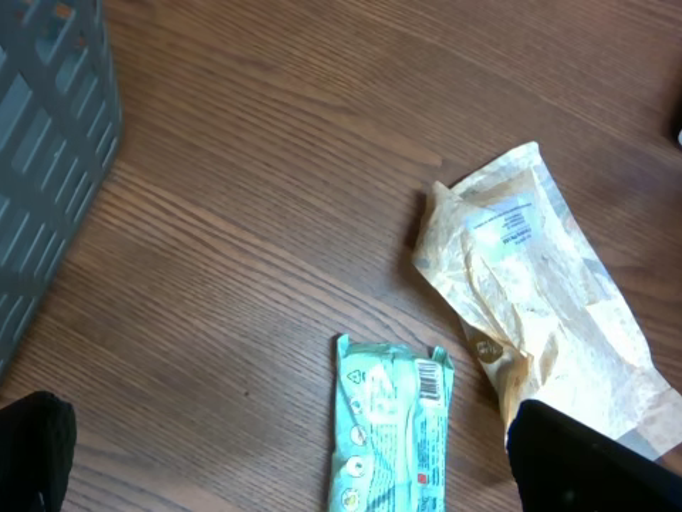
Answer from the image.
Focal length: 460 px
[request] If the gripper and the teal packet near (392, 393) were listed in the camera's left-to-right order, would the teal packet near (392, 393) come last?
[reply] Yes.
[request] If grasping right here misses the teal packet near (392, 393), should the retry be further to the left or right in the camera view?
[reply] Right.
